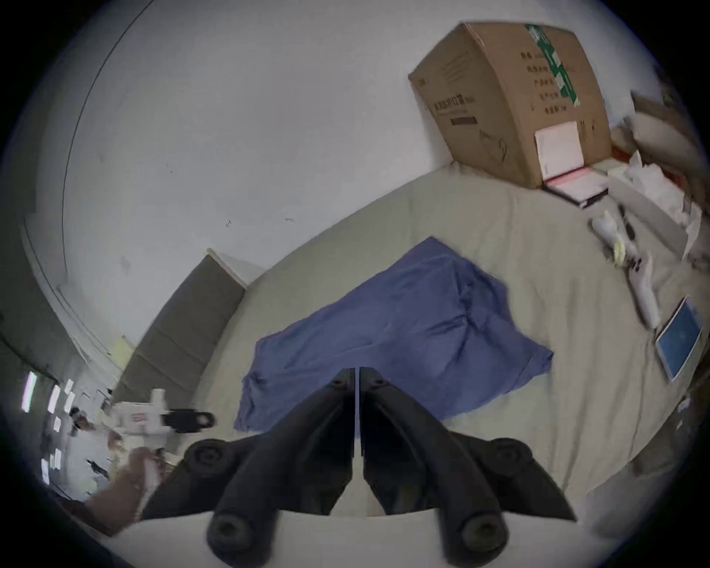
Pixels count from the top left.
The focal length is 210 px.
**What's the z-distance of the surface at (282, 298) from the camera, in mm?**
I'd estimate 795 mm.

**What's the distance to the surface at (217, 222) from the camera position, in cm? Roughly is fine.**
108 cm or so.

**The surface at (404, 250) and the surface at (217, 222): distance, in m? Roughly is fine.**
Somewhere around 1.15 m.

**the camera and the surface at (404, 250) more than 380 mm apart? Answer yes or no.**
Yes

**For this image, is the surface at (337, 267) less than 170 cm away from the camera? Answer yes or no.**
Yes

